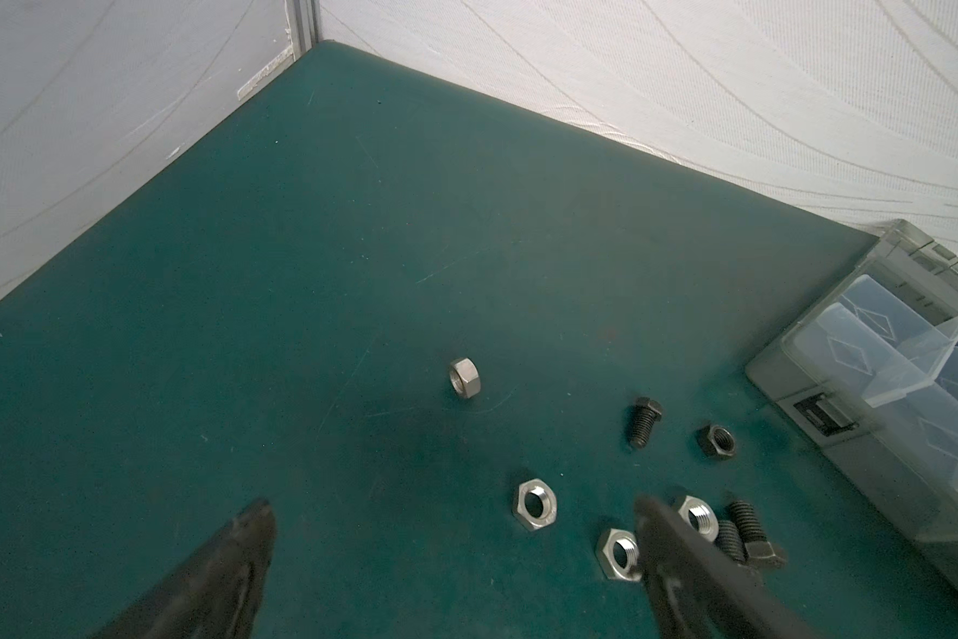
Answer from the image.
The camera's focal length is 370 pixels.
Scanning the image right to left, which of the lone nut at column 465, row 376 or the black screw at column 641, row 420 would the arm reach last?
the lone nut
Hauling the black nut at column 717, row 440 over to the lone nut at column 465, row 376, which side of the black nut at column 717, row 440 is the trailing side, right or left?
right
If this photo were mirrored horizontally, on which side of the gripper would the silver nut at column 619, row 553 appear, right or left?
left
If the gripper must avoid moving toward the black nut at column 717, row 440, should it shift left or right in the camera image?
left
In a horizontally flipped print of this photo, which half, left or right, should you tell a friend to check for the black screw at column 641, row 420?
left
